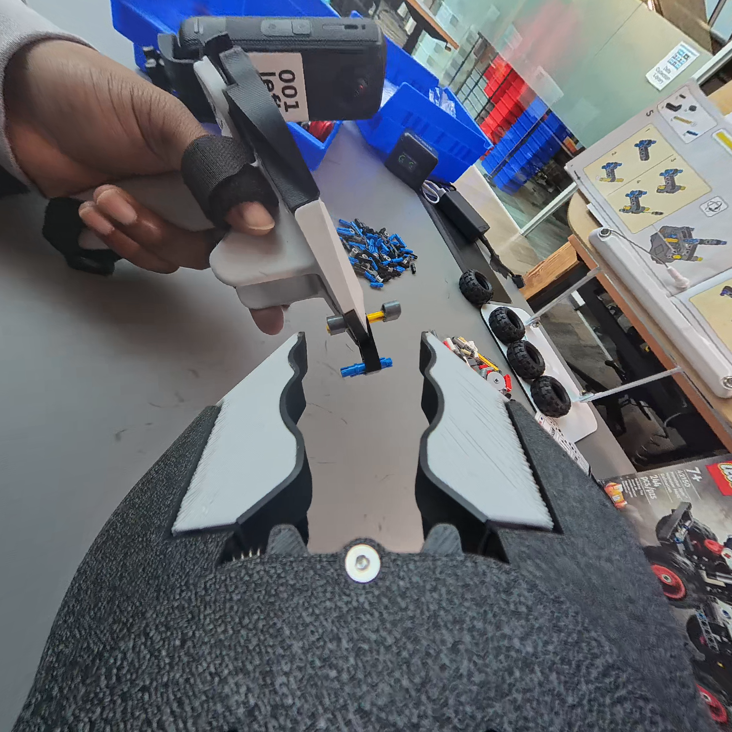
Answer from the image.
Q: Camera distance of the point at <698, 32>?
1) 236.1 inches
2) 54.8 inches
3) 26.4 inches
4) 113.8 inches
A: 4
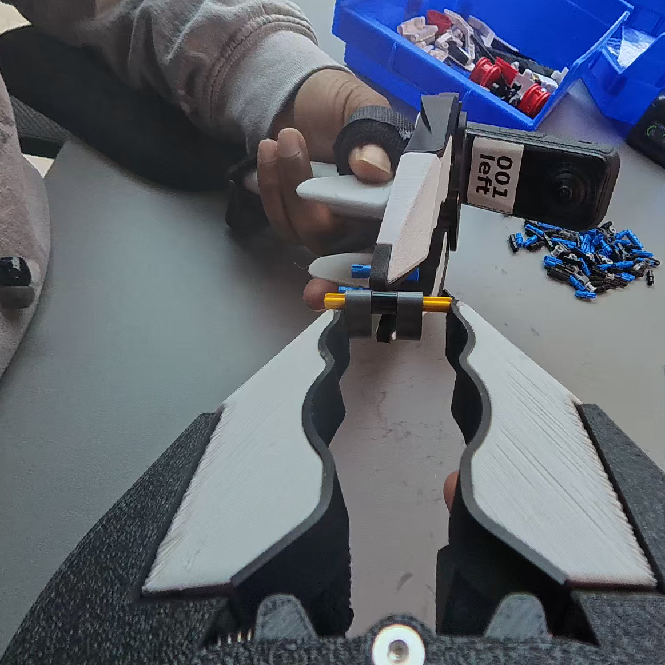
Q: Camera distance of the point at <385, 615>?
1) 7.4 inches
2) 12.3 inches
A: 1
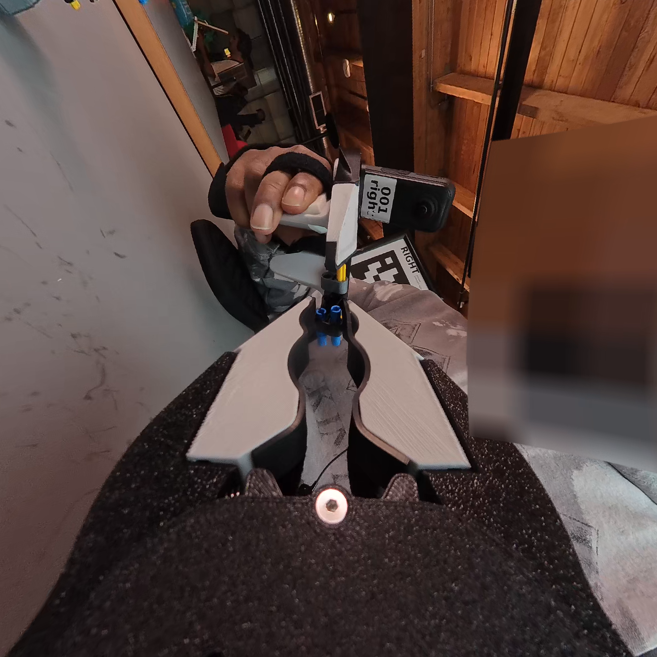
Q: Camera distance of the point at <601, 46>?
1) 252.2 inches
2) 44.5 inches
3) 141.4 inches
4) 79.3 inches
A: 4
